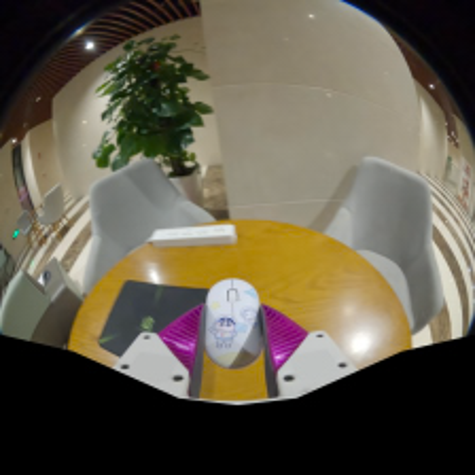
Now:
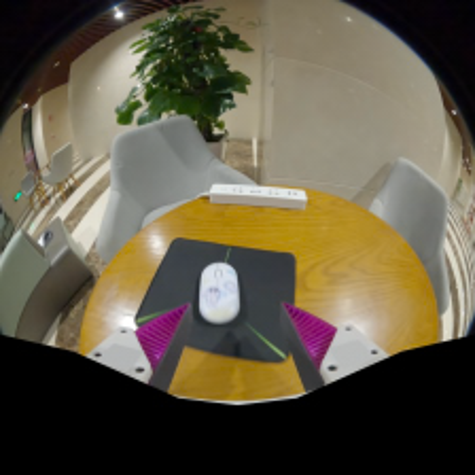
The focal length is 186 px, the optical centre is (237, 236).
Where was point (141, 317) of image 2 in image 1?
[103, 338]
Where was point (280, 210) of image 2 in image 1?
[211, 247]
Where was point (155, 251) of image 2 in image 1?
[113, 291]
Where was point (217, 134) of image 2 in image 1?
[189, 166]
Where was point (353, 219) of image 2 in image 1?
[286, 243]
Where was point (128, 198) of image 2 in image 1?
[108, 241]
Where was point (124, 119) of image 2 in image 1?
[102, 163]
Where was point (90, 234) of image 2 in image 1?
[85, 272]
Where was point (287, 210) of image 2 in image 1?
[217, 247]
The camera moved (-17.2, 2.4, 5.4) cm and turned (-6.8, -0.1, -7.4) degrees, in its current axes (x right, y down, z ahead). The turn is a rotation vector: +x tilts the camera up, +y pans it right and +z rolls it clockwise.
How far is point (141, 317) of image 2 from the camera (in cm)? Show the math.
Match in image 1: (103, 338)
Lens distortion: too large to triangulate
Depth by eye ≈ 25.2 cm
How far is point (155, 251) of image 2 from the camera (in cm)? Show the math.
Match in image 1: (113, 291)
Lens distortion: too large to triangulate
Depth by eye ≈ 35.0 cm
